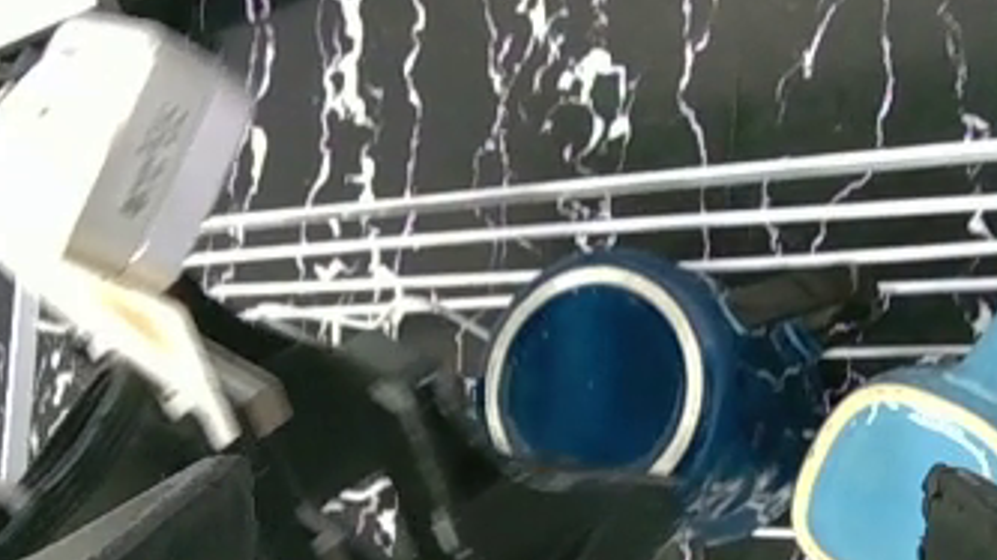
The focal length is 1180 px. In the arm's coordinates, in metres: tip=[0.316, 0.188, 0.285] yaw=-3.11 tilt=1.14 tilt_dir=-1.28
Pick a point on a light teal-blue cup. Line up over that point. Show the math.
Light teal-blue cup: at (983, 417)
Where the gripper would land: (894, 532)
Offset right in the picture: about 0.022 m
Offset up in the picture: about 0.026 m
Picture right, in the arm's axes = (cos(yaw), sin(yaw)) = (cos(-3.11), sin(-3.11)) = (-1.000, -0.032)
Picture up, in the arm's axes = (-sin(yaw), cos(yaw)) = (0.032, -1.000)
Move = offset right * picture right + offset up * picture up = 0.022 * (-1.000, -0.032) + 0.026 * (0.032, -1.000) = (-0.021, -0.027) m
Target = tip + move = (0.316, 0.188) + (-0.021, -0.027) = (0.295, 0.161) m
Distance to move = sqrt((-0.021)^2 + (-0.027)^2) = 0.034 m
Lined up to begin with (within 0.02 m)? 0.034 >= 0.02, so no
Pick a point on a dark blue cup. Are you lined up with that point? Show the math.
Dark blue cup: at (624, 366)
Where the gripper would land: (894, 532)
Offset right in the picture: about -0.079 m
Offset up in the picture: about 0.050 m
Picture right, in the arm's axes = (cos(yaw), sin(yaw)) = (cos(-3.11), sin(-3.11)) = (-1.000, -0.032)
Picture up, in the arm's axes = (-sin(yaw), cos(yaw)) = (0.032, -1.000)
Move = offset right * picture right + offset up * picture up = -0.079 * (-1.000, -0.032) + 0.050 * (0.032, -1.000) = (0.081, -0.047) m
Target = tip + move = (0.316, 0.188) + (0.081, -0.047) = (0.397, 0.141) m
Distance to move = sqrt(0.081^2 + (-0.047)^2) = 0.094 m
Lined up (within 0.02 m)? 0.094 >= 0.02, so no
